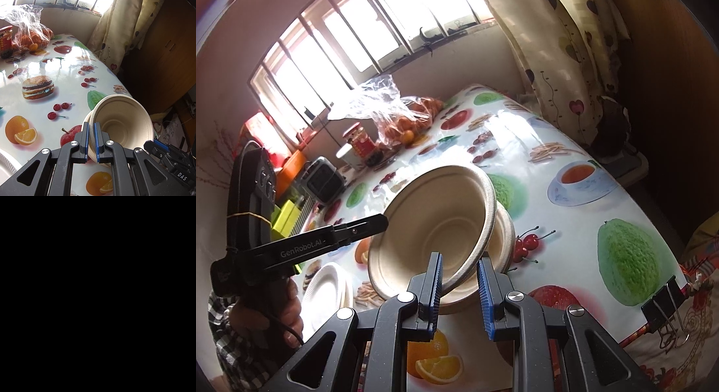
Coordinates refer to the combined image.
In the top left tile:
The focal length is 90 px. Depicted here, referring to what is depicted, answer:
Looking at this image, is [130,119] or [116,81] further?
[116,81]

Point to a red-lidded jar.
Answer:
(5,39)

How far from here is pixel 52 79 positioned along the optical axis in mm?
249

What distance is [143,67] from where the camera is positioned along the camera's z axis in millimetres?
830

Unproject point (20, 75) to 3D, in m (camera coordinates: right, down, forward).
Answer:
(-0.233, -0.071, 0.204)

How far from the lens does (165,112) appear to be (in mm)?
788

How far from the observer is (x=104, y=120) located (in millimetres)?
169

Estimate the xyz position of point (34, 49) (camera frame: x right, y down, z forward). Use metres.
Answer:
(-0.257, -0.207, 0.279)

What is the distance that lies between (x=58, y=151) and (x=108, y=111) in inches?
4.59

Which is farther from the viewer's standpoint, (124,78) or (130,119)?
(124,78)

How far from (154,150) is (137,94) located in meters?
0.905

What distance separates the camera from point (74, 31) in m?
0.539

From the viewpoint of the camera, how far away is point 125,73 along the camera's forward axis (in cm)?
98.7

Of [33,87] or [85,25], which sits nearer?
[33,87]

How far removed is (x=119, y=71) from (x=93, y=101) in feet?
1.917

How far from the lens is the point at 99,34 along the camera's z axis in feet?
1.934

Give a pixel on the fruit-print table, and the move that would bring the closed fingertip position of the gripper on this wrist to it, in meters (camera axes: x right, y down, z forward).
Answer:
(34, 108), offset (-0.137, -0.015, 0.048)

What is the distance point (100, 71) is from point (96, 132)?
292mm

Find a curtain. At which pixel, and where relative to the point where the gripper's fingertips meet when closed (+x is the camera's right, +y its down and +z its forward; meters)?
(114,30), offset (0.112, -0.431, 0.300)

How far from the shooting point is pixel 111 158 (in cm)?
6.7

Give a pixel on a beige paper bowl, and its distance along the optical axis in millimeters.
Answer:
(121, 120), 186 millimeters
